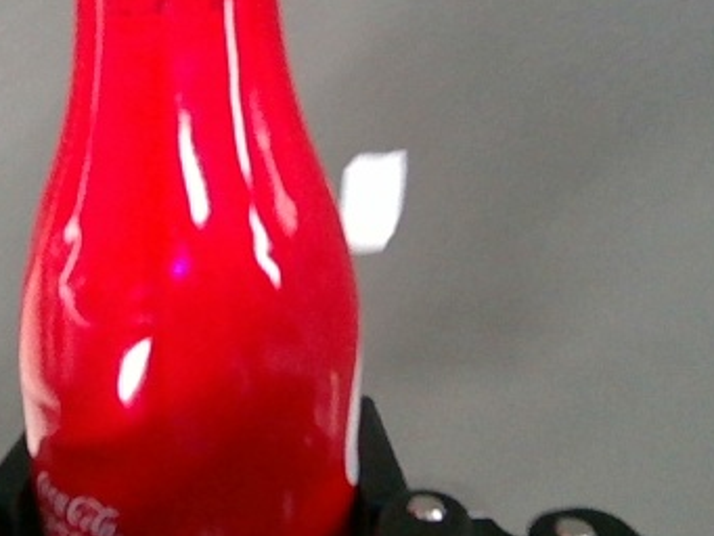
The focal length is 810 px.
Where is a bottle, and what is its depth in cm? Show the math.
Position in the image: (191, 361)
Opposite edges: (42, 198), (331, 198)
Size in pixels = 331 - 42 = 289 px
Real size: about 4.1 cm
Distance from the camera = focal length * real size / size in pixels = 810 * 4.1 / 289 = 11.5 cm
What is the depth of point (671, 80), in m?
0.267
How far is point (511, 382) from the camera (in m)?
0.291
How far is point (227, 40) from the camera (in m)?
0.106
